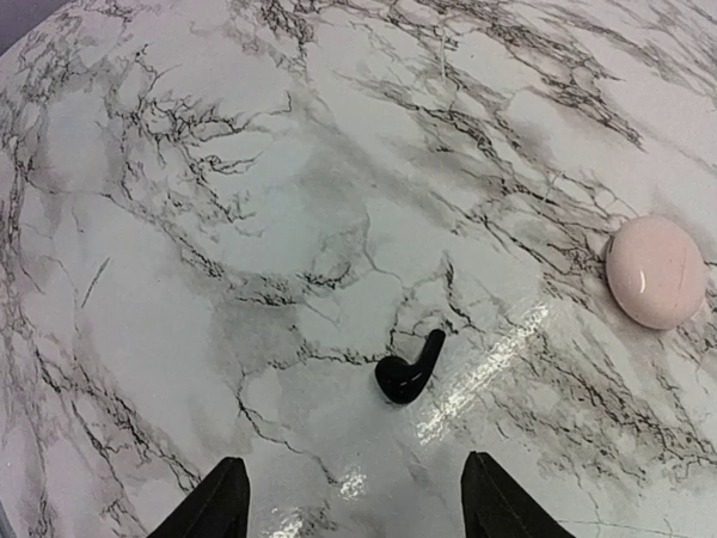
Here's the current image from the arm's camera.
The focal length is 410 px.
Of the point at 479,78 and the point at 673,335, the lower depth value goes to the point at 673,335.
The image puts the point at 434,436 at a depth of 0.139 m.
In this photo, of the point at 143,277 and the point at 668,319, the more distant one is the point at 143,277.
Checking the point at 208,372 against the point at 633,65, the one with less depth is the point at 208,372.
